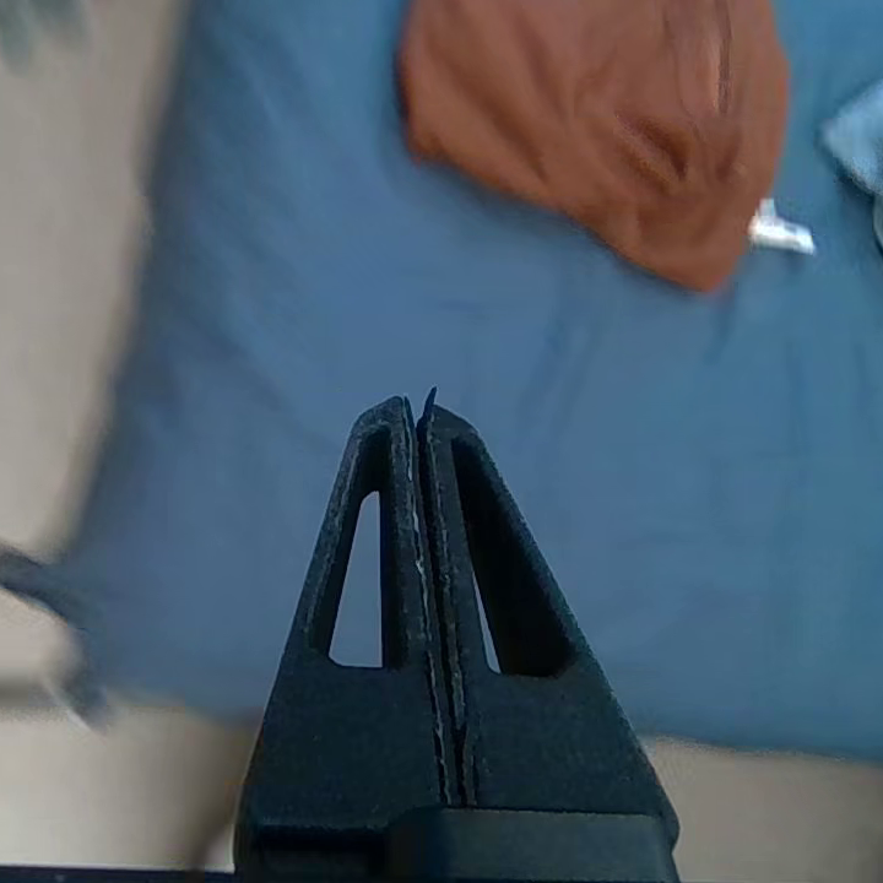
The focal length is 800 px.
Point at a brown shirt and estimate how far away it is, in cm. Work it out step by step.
Position in the image: (600, 123)
Opposite edges: (407, 145), (781, 145)
Span in the image = 781 - 407 = 374 px
Physical span ≈ 24.8 cm
Depth = focal length × physical span / span in the image = 800 × 24.8 / 374 = 53.0 cm
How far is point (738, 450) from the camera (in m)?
0.55
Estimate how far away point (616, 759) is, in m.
0.07
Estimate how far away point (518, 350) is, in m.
0.51
